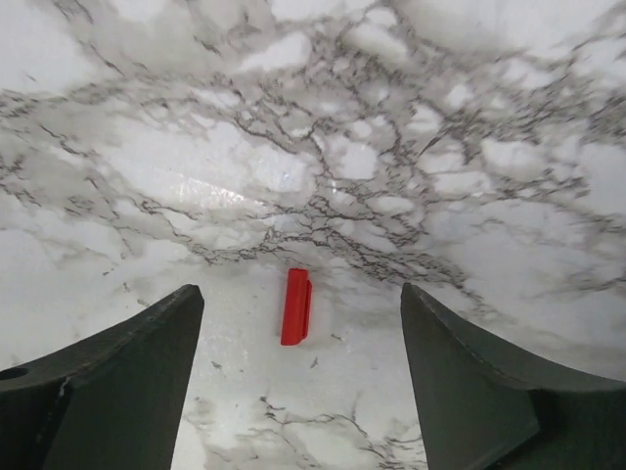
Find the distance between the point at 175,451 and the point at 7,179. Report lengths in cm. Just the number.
17.8

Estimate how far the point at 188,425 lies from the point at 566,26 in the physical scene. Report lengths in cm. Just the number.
31.5

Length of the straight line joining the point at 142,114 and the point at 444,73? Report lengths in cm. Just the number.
17.0

